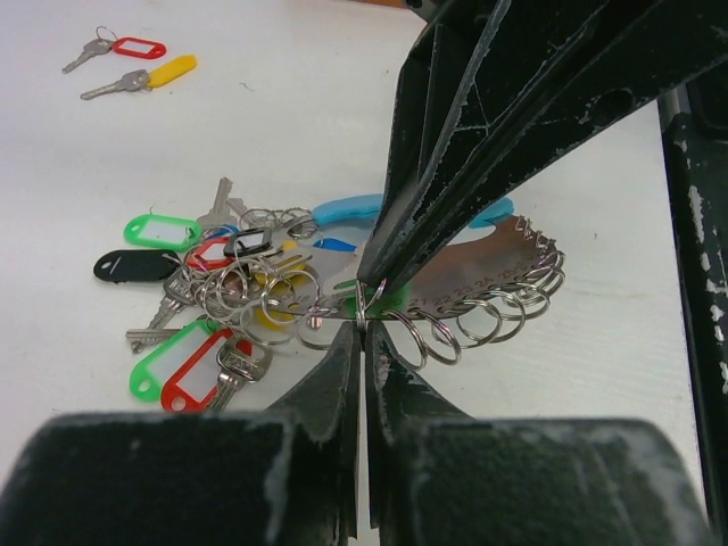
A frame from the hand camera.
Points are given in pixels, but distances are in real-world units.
The estimated distance from the point at (347, 381) to the point at (452, 30) is 0.104 m.
The point at (601, 347) and the point at (141, 218) are 0.264 m apart.
The distance from the point at (242, 66) to the point at (48, 118) is 0.149 m.
From the lens, the point at (141, 218) is about 0.265 m away.
The camera's distance to the point at (195, 476) comes out to 0.031 m.
From the lens, the point at (242, 66) is about 0.360 m away.
